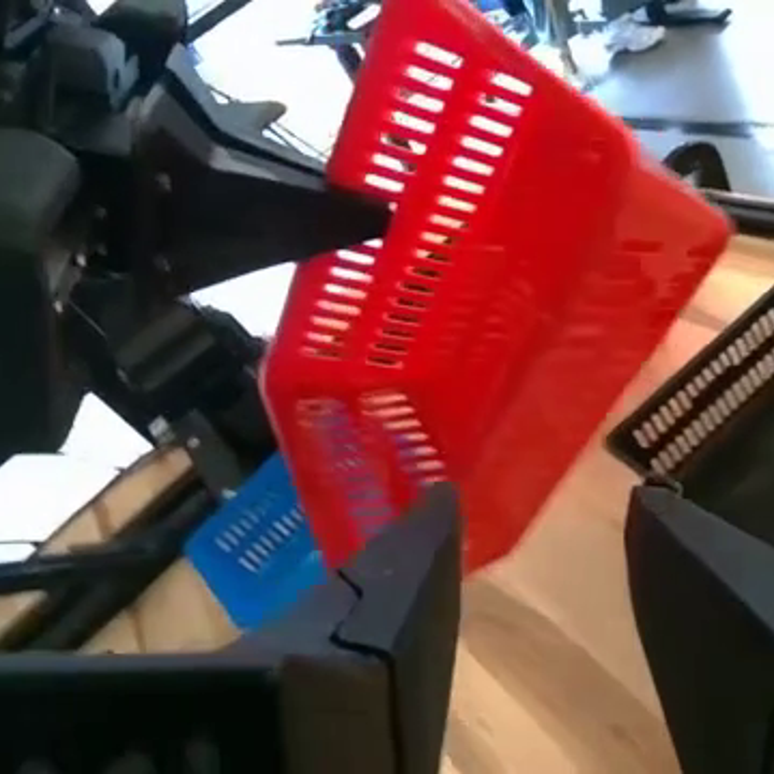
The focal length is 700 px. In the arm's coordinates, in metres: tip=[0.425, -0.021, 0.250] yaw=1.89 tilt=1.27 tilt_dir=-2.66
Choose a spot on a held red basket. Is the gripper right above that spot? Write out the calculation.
Held red basket: pixel (480, 323)
Where the gripper would land: below the picture
Offset right in the picture ≈ -0.041 m
Offset up in the picture ≈ 0.149 m
Picture right, in the arm's axes = (cos(yaw), sin(yaw)) = (cos(1.89), sin(1.89)) = (-0.314, 0.949)
Picture up, in the arm's axes = (-sin(yaw), cos(yaw)) = (-0.949, -0.314)
Move = offset right * picture right + offset up * picture up = -0.041 * (-0.314, 0.949) + 0.149 * (-0.949, -0.314) = (-0.129, -0.086) m
Target = tip + move = (0.425, -0.021) + (-0.129, -0.086) = (0.296, -0.107) m
Distance to move = sqrt((-0.129)^2 + (-0.086)^2) = 0.155 m
Lined up (within 0.02 m)? 0.155 >= 0.02, so no
